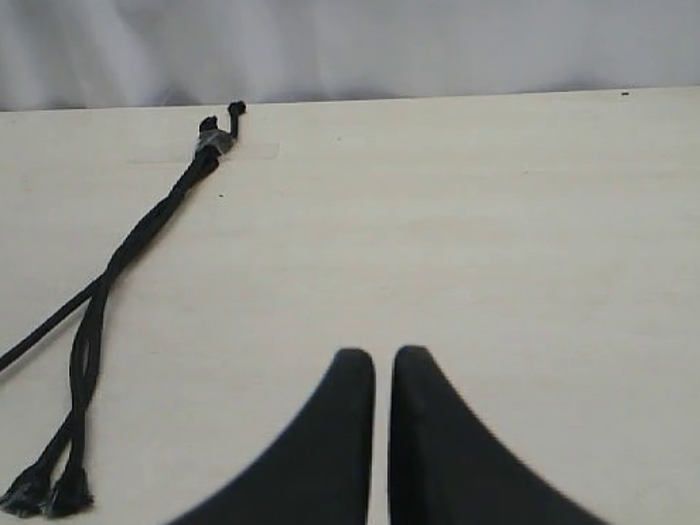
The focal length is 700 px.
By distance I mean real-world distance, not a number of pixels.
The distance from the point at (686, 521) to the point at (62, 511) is 28.0 centimeters.
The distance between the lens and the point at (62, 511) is 33.7 centimeters.
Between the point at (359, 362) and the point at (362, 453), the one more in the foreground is the point at (362, 453).
